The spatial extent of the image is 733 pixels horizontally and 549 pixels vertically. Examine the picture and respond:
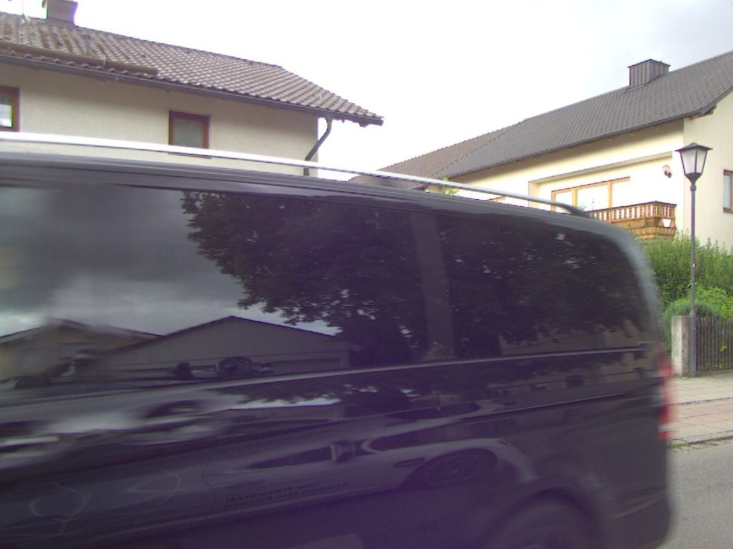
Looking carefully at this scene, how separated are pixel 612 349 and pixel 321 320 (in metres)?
1.36

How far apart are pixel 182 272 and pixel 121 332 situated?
1181 mm

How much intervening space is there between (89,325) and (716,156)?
2262 cm

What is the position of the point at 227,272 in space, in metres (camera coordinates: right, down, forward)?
(-0.54, -0.01, 2.40)

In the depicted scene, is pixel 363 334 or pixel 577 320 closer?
pixel 363 334

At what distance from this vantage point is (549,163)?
23.9 m

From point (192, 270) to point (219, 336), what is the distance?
0.91 meters

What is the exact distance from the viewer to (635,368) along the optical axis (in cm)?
262

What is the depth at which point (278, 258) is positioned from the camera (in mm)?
2289

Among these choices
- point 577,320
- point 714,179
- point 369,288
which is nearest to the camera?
point 369,288

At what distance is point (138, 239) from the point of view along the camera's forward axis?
72.0 inches

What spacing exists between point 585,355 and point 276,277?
130 cm

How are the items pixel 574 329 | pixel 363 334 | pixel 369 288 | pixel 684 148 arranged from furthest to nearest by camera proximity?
pixel 684 148
pixel 574 329
pixel 363 334
pixel 369 288

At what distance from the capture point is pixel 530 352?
244 centimetres

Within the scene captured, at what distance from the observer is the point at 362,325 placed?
2.08m

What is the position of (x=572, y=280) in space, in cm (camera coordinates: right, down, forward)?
(84, 3, 258)

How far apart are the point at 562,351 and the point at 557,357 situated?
0.11 metres

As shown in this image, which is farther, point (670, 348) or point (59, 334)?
point (670, 348)

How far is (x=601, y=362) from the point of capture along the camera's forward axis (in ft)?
8.56

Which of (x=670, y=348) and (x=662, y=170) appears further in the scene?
(x=662, y=170)

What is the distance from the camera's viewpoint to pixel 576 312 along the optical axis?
2.79 metres

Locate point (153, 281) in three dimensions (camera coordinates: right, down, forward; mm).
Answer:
(-649, 19, 1898)

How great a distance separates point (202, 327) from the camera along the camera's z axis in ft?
7.26
